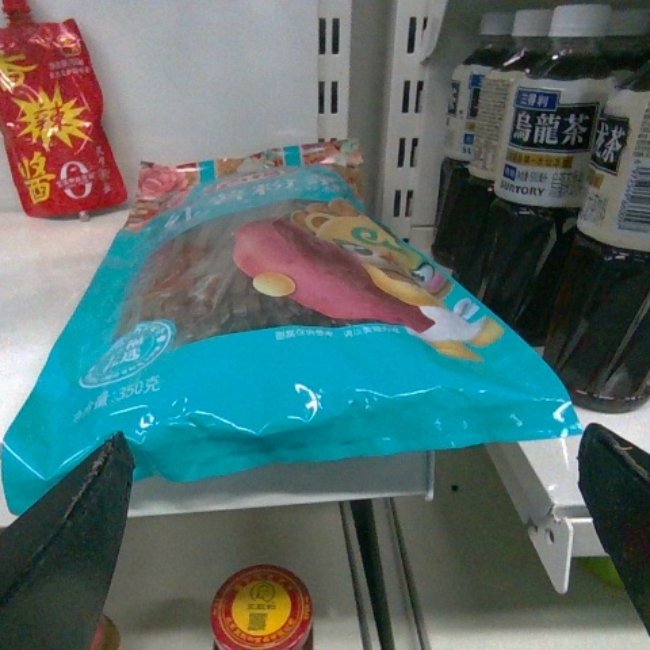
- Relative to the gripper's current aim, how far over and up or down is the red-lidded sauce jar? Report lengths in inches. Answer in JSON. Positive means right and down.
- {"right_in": -1.4, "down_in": 11.3}
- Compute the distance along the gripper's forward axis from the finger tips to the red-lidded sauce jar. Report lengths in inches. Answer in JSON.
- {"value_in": 6.1}
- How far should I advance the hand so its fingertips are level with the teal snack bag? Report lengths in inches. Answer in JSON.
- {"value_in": 3.7}
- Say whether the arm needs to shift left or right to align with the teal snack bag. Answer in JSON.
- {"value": "left"}
